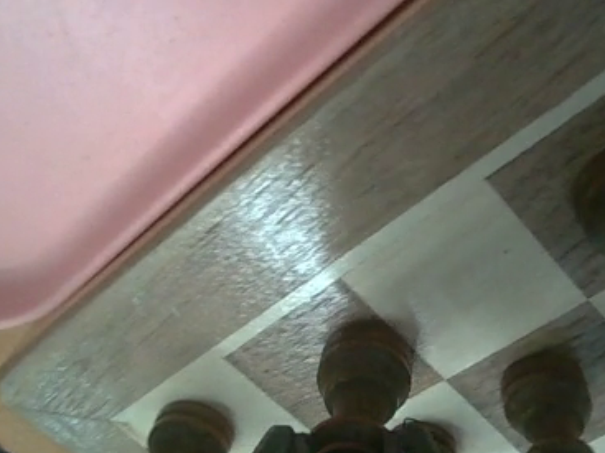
What's the depth to point column 226, row 425? A rough figure will do.
Answer: 135 millimetres
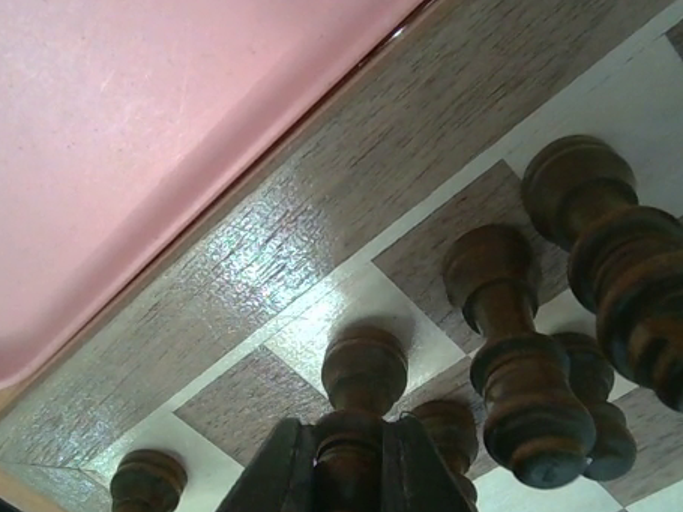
What's the depth to point column 656, row 74? A rough figure will do.
Answer: 93 millimetres
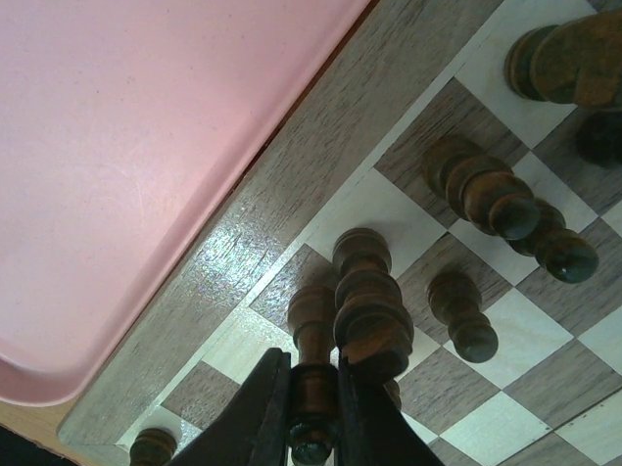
What's the depth to point column 140, row 93? A rough figure will do.
Answer: 125 millimetres
